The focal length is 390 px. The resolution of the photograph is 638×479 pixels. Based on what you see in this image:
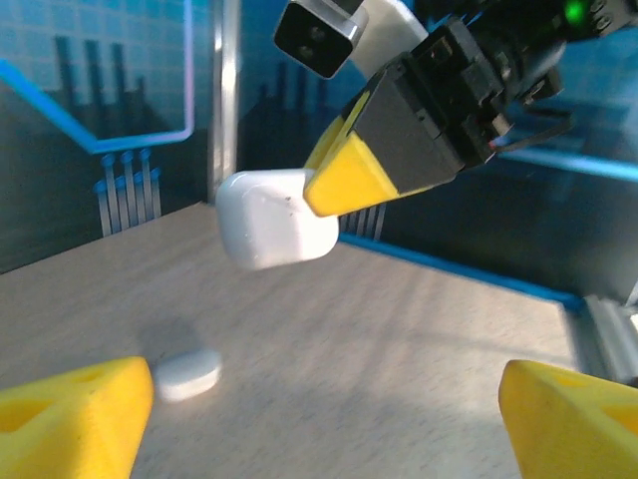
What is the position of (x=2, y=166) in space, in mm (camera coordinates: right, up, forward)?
(-396, 91, 481)

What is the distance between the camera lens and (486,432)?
1.176ft

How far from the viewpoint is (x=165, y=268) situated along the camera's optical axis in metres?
0.567

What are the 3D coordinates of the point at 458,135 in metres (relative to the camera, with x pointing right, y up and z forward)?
(0.069, 0.051, 0.192)

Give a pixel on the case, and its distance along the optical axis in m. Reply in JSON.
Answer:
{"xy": [271, 232], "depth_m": 0.172}

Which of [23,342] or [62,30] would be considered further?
[62,30]

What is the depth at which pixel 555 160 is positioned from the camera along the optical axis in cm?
59.5

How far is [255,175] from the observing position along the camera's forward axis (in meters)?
0.171

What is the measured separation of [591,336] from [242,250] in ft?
1.894

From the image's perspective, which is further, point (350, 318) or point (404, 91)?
point (350, 318)

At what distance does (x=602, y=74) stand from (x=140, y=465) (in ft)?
2.346

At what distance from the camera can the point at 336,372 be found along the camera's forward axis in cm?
41.0

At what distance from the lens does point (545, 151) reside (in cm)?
59.7

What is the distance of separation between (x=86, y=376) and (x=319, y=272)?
53.2 centimetres

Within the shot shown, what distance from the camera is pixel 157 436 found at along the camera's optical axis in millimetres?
318

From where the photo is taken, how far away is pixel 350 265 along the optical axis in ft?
2.106

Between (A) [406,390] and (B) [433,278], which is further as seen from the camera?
(B) [433,278]

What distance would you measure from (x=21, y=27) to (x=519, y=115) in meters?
0.685
